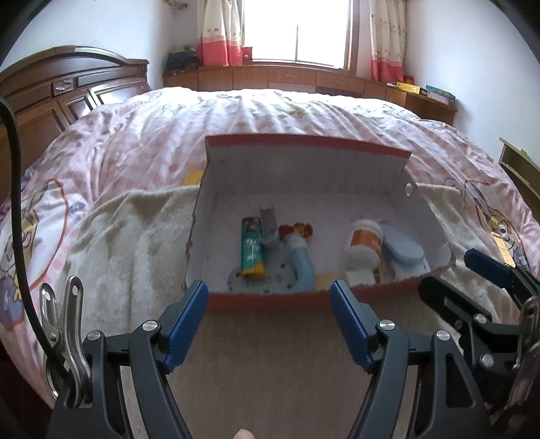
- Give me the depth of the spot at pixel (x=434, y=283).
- 89 millimetres.
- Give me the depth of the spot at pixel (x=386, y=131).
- 480 millimetres.
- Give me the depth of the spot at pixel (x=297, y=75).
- 1909 millimetres.
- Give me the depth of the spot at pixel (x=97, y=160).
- 382 millimetres.
